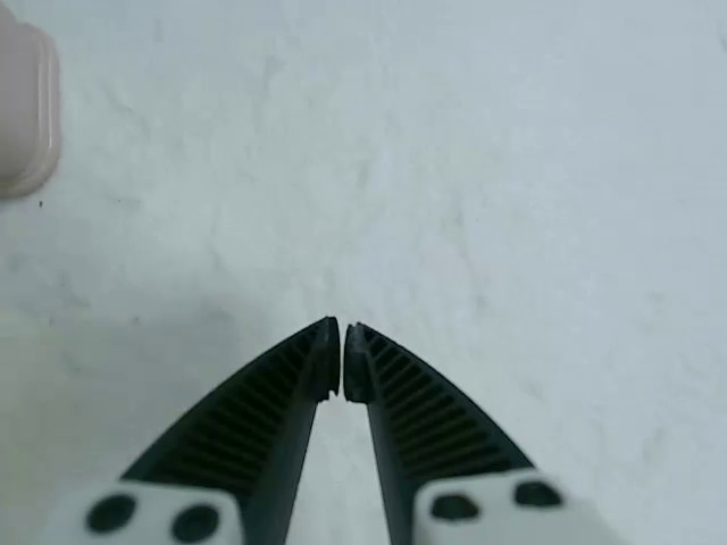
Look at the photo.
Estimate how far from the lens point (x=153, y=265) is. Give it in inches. 7.8 inches
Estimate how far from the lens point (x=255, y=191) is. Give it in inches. 8.1 inches
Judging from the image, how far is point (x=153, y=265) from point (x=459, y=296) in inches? 4.7 inches
